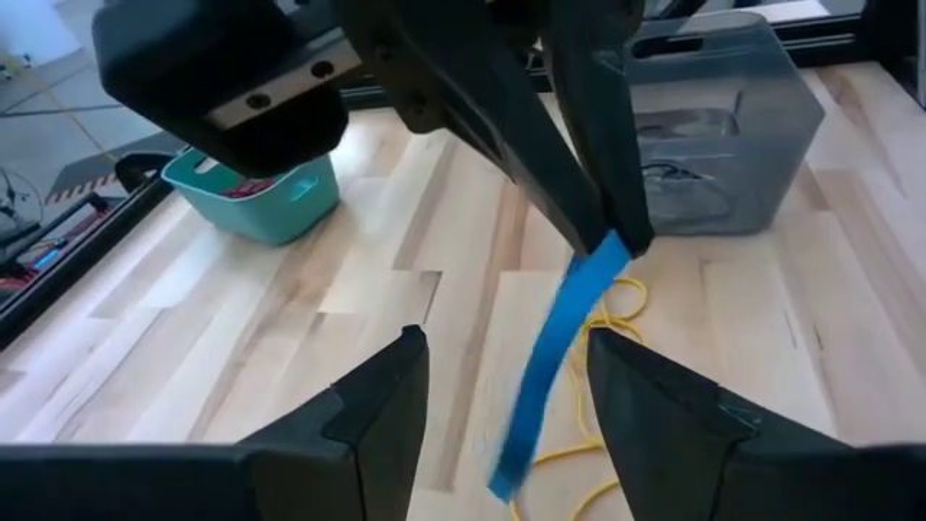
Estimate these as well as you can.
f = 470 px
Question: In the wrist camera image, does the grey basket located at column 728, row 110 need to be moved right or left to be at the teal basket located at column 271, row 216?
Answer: left

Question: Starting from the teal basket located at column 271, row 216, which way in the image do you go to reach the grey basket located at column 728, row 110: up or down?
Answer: up

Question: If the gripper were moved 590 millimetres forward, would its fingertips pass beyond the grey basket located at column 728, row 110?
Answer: Yes.

